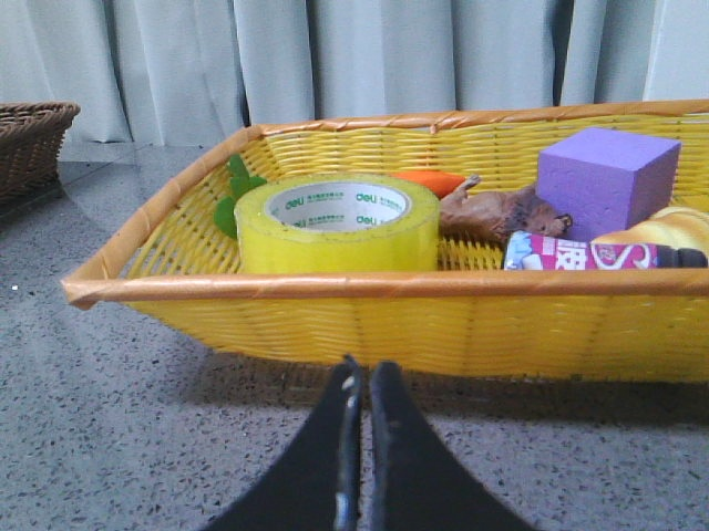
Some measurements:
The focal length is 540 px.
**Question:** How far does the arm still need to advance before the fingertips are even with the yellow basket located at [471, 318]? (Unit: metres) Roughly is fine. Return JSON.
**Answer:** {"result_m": 0.08}

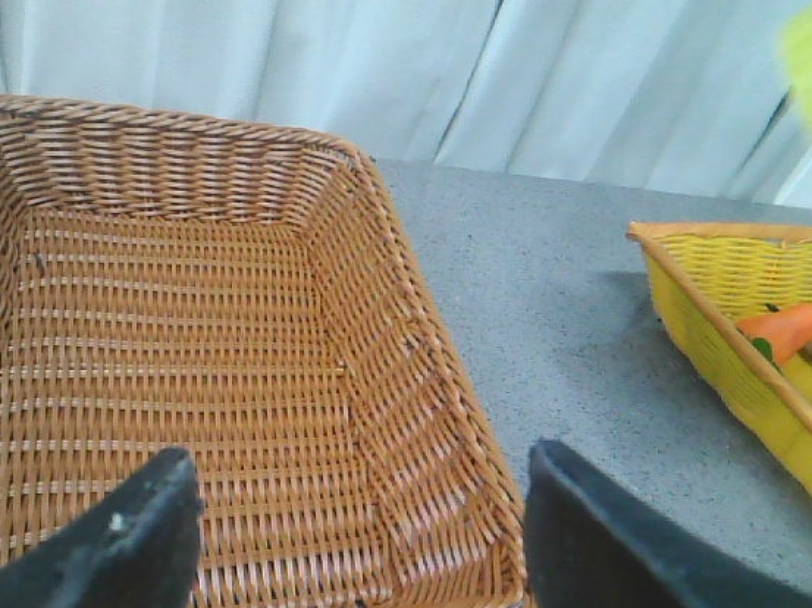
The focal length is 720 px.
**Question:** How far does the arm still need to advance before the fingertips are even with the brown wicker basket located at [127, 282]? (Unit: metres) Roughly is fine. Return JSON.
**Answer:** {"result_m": 0.29}

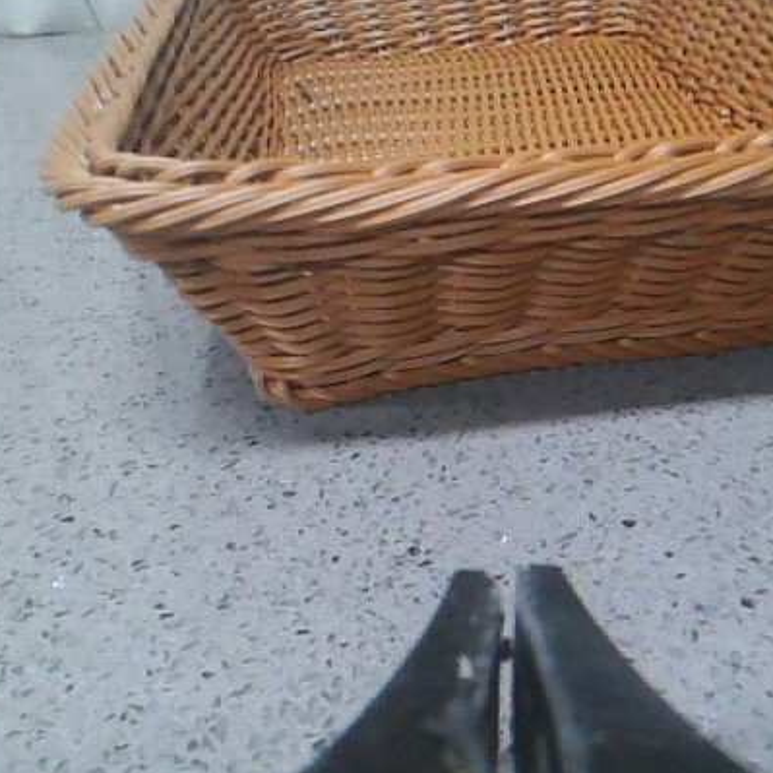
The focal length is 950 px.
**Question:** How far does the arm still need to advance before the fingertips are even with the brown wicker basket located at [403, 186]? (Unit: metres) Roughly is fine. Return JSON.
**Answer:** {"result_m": 0.08}

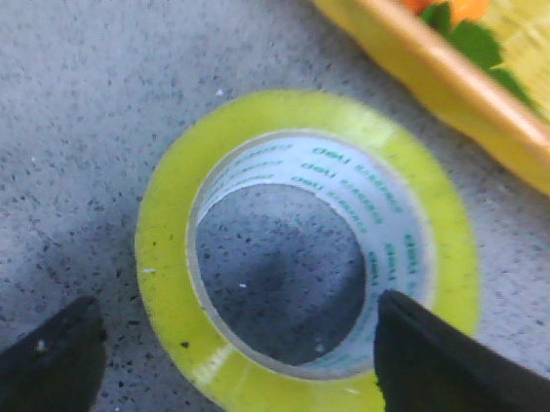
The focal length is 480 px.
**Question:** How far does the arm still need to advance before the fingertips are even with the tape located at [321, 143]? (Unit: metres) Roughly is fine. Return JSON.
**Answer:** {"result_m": 0.06}

